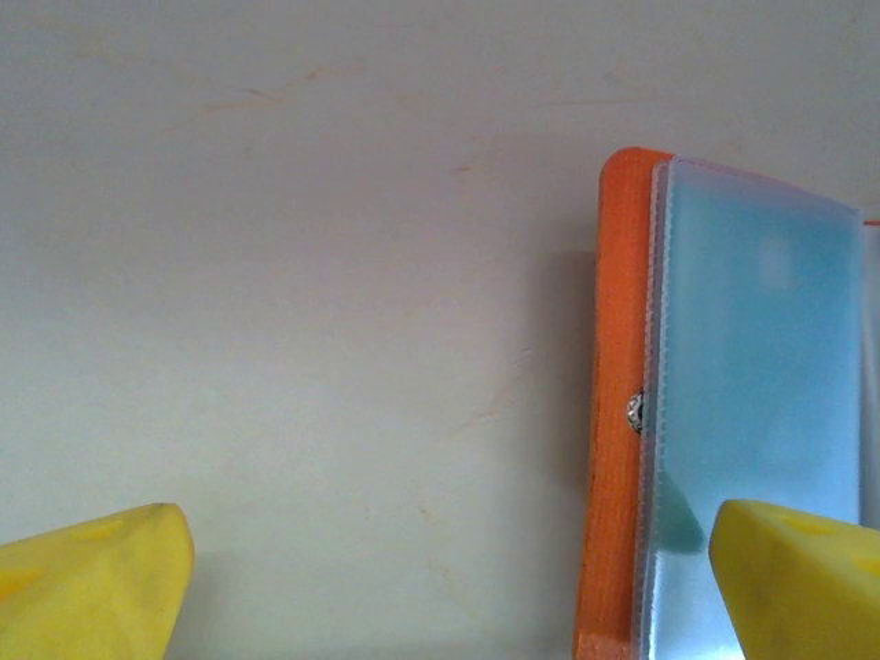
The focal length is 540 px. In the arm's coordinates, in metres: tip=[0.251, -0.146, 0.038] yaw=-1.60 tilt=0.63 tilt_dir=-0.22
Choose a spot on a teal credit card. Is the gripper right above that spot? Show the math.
Teal credit card: pixel (756, 257)
Going straight down, the gripper lands at: (434, 508)
Offset right in the image ≈ 0.059 m
Offset up in the image ≈ 0.049 m
Image right, in the arm's axes = (cos(yaw), sin(yaw)) = (cos(-1.60), sin(-1.60)) = (-0.029, -1.000)
Image up, in the arm's axes = (-sin(yaw), cos(yaw)) = (1.000, -0.029)
Move = offset right × image right + offset up × image up = 0.059 × (-0.029, -1.000) + 0.049 × (1.000, -0.029) = (0.047, -0.060) m
Target = tip + move = (0.251, -0.146) + (0.047, -0.060) = (0.298, -0.206) m
Length of the move = √(0.047² + (-0.060)²) = 0.076 m
Lined up (within 0.02 m)? 0.076 ≥ 0.02, so no
